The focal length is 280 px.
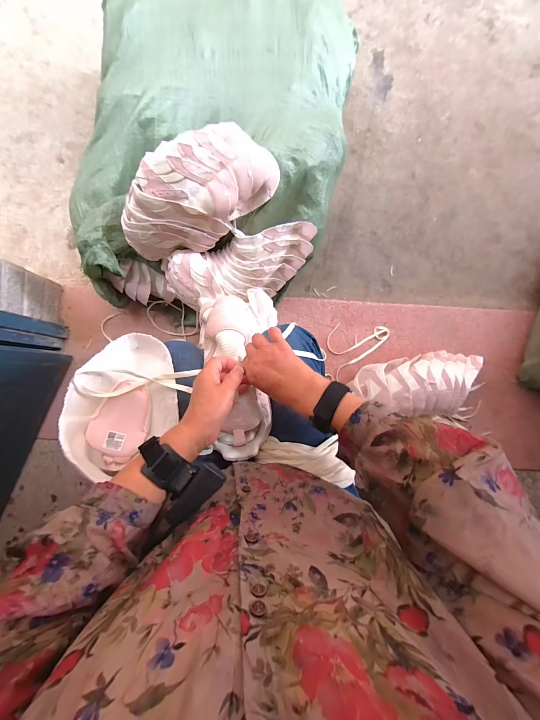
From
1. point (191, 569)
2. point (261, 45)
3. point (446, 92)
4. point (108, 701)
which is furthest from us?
point (446, 92)

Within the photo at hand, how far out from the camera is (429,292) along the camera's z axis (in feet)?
3.139

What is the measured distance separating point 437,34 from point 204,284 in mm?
1384

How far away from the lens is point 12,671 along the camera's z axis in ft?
0.593

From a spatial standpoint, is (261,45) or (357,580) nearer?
(357,580)

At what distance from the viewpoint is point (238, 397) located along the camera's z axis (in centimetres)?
42.4

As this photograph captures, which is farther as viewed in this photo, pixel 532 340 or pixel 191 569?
pixel 532 340

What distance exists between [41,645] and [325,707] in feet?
0.649

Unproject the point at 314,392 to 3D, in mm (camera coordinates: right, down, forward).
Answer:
(53, 39, 334)

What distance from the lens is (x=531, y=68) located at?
41.89 inches

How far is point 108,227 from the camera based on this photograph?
0.697 metres

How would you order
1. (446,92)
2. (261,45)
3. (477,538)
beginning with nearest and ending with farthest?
(477,538)
(261,45)
(446,92)

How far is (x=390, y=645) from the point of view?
17.3 centimetres

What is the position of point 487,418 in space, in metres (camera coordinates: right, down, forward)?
(0.692, 0.186, 0.894)

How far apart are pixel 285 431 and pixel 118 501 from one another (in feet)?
0.815

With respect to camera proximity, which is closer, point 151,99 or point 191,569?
point 191,569

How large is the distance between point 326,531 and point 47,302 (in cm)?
99.9

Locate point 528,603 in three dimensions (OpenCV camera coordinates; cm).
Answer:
(16.2, 15.3, 17.7)

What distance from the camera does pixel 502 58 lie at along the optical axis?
1064 millimetres

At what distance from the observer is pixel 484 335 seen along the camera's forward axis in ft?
3.018

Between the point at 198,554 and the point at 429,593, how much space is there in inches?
7.35

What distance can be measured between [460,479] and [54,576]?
0.344 meters

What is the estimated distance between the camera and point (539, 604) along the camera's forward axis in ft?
0.572
